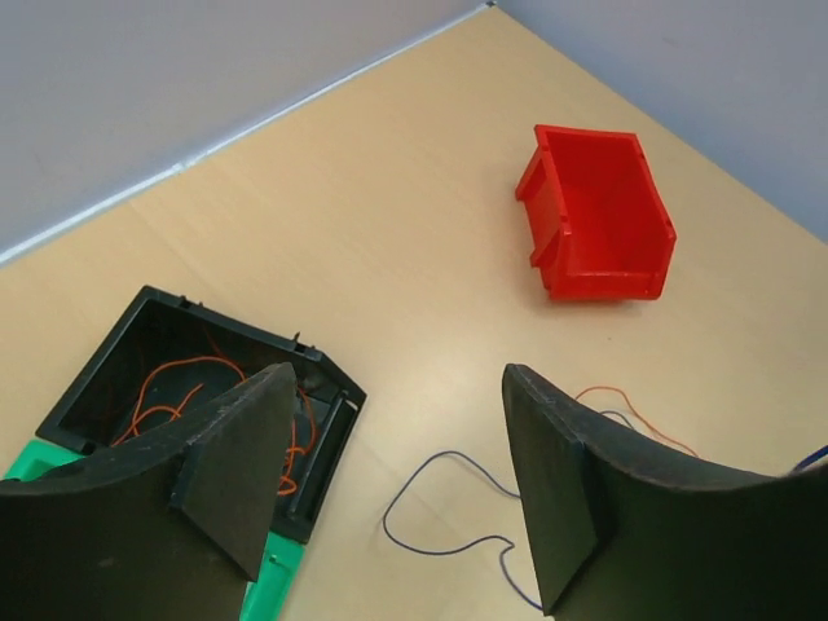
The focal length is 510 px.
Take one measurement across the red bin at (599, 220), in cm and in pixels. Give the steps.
Actual size ~ 13.7 cm
Edges: (528, 212), (666, 212)
Size in pixels = 666 - 528 = 138 px
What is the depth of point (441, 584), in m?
0.380
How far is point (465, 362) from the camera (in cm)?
46.9
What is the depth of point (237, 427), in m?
0.103
